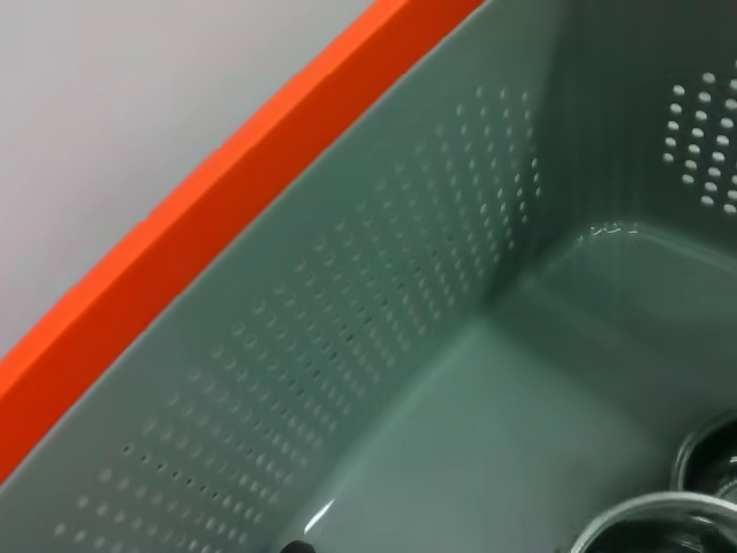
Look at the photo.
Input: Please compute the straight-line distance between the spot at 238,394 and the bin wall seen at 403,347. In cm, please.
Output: 9cm
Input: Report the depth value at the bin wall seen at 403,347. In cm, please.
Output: 32cm
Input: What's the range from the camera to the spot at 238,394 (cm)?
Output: 25cm
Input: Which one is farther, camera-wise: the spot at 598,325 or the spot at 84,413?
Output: the spot at 598,325
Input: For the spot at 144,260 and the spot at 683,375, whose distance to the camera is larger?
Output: the spot at 683,375
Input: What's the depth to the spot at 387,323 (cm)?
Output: 30cm
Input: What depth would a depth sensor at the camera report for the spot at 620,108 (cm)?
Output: 29cm
